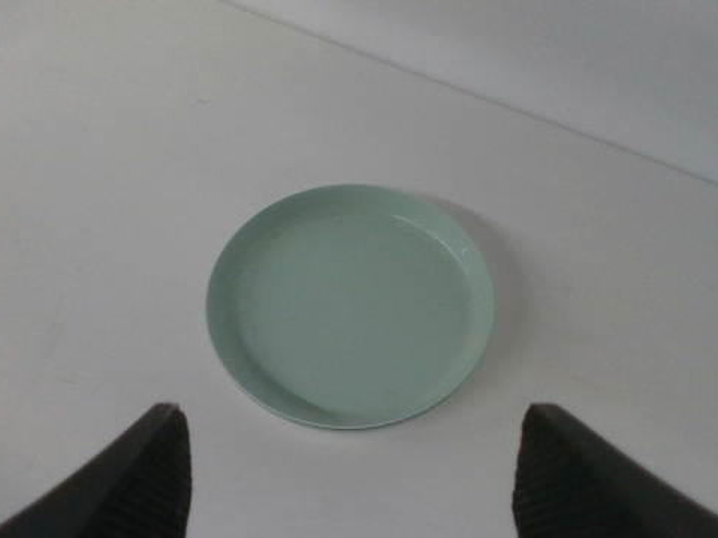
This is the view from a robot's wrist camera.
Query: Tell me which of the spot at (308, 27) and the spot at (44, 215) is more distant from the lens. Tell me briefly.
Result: The spot at (308, 27), I'd say.
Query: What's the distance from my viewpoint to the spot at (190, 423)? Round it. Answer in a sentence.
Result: It's roughly 16 in from the lens.
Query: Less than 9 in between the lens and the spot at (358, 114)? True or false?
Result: False.
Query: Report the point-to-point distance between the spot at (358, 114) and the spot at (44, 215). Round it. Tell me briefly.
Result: roughly 10 in
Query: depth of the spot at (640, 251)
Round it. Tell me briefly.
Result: About 18 in from the camera.
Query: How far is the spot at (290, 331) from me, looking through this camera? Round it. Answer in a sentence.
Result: I'd estimate 17 in.
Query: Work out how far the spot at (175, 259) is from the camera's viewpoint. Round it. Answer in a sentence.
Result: The camera is 19 in from the spot at (175, 259).
